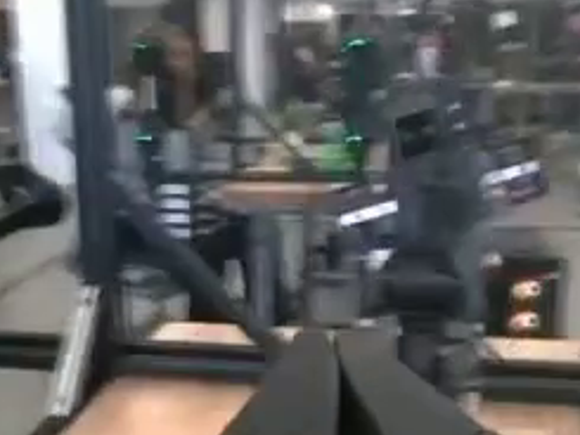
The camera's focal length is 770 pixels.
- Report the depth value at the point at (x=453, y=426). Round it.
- Depth: 8 cm.
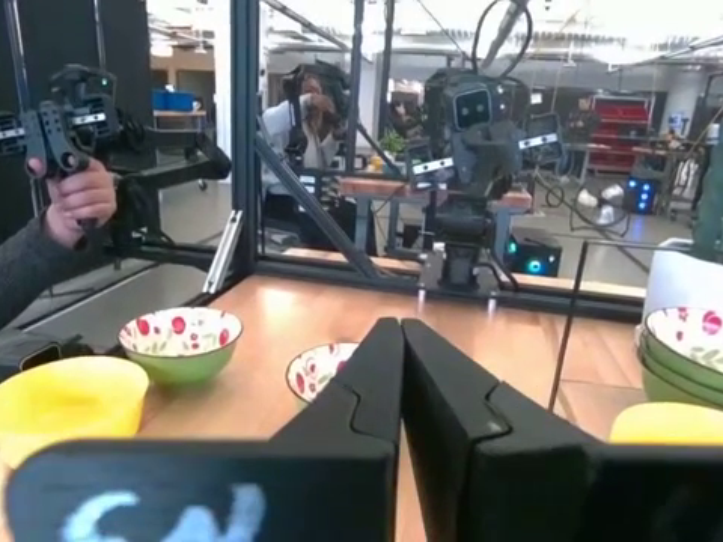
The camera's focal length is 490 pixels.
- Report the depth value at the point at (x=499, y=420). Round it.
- Depth: 7 cm.
